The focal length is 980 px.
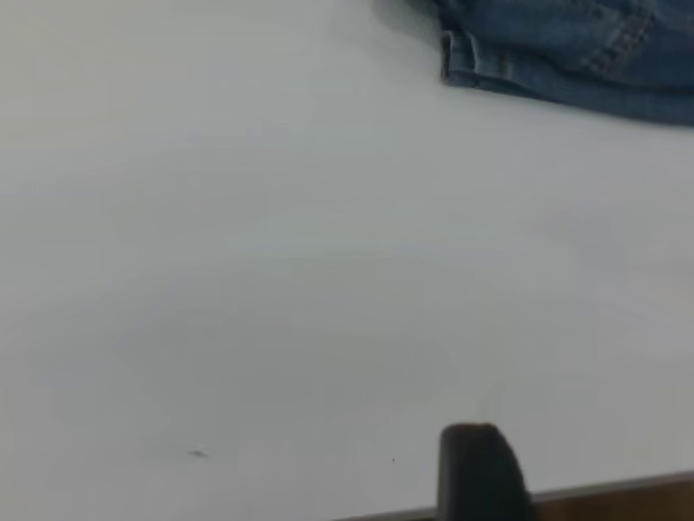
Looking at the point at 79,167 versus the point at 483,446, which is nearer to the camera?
the point at 483,446

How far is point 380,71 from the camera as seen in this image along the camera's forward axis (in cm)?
52.2

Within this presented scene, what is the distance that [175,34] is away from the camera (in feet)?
1.688

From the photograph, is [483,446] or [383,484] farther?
[383,484]

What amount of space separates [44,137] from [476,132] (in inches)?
8.53

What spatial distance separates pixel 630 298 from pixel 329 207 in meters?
0.147

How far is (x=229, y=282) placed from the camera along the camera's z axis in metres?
0.450

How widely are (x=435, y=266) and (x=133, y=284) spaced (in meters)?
0.140

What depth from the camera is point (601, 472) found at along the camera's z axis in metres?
0.417

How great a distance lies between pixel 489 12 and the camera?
508mm

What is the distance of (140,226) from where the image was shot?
458 millimetres

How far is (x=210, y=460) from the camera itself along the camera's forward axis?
1.335ft

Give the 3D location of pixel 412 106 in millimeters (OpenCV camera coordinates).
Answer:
(34, -80, 512)

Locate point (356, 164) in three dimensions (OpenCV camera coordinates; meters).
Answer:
(0.005, -0.048, 0.491)

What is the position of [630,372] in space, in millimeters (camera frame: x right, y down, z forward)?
(125, 50, 442)

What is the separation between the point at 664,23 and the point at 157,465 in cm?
32.8

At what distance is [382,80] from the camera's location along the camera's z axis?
51.9 centimetres

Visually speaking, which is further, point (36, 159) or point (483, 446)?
point (36, 159)

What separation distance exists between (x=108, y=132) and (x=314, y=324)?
144 millimetres

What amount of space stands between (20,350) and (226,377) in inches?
3.58

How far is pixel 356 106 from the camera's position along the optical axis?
509mm
